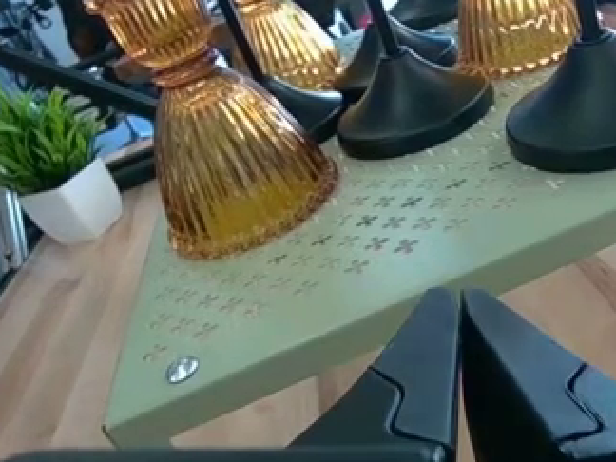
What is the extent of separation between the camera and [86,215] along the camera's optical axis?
0.685 m

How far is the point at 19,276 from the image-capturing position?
0.691 m

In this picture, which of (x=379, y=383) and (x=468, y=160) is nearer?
(x=379, y=383)

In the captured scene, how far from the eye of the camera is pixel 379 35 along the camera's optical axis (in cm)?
24.2

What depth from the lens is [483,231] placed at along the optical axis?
17.4 cm

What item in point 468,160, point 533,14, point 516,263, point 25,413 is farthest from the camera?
point 25,413

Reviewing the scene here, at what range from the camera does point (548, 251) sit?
0.523 ft

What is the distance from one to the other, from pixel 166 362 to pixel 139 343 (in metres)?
0.019

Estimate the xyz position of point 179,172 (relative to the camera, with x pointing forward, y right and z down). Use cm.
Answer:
(22.1, -4.3, -2.0)

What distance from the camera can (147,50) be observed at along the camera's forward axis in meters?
0.213

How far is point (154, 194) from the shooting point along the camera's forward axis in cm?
73.6

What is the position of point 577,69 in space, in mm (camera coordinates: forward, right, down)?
(182, 84, -51)

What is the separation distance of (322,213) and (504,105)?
0.283 ft

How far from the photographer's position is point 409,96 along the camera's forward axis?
9.43 inches

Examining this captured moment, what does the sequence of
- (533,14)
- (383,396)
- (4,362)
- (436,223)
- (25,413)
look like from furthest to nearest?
1. (4,362)
2. (25,413)
3. (533,14)
4. (436,223)
5. (383,396)

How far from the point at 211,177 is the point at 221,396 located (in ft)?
0.251

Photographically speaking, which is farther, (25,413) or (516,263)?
(25,413)

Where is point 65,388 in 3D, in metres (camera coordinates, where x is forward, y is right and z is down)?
(0.472, -0.168, 0.111)

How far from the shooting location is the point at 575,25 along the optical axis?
251 mm

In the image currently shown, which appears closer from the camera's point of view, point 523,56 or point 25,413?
point 523,56

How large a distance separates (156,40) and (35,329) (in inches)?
16.94

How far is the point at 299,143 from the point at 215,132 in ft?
0.094

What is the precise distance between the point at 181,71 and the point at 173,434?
0.117 meters
